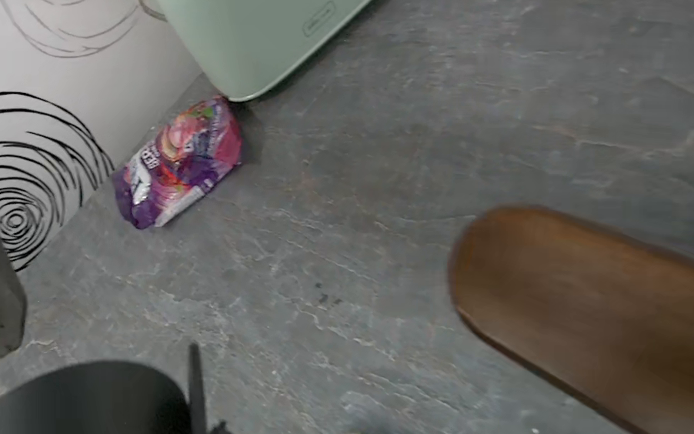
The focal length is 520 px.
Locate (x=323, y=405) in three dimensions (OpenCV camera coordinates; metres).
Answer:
(-0.020, 0.112, 0.354)

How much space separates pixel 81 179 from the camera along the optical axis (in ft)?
2.087

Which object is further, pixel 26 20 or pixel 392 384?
pixel 26 20

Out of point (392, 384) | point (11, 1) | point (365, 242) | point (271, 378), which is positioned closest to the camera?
point (392, 384)

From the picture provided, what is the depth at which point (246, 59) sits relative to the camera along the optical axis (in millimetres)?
498

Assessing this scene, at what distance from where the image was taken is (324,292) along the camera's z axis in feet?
1.306

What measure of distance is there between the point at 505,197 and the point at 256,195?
0.200m

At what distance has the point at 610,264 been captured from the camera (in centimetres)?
18.0

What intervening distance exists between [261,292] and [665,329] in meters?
0.289

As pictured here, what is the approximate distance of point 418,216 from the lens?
0.405 metres

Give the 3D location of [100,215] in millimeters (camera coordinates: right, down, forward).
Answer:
(-284, 1, 552)

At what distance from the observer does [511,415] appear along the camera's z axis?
1.053ft

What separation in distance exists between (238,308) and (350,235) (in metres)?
0.103

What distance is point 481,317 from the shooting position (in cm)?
19.5

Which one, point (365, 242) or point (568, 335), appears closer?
point (568, 335)

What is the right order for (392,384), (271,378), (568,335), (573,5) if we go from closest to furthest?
(568,335) < (392,384) < (271,378) < (573,5)

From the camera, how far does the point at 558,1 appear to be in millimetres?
469

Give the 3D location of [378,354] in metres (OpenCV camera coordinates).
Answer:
(0.015, 0.081, 0.362)

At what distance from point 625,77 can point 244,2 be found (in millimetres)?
290

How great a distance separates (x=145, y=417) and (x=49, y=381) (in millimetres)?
17

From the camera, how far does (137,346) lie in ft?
1.413

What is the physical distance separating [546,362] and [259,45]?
0.393 meters

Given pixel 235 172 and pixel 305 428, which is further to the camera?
pixel 235 172
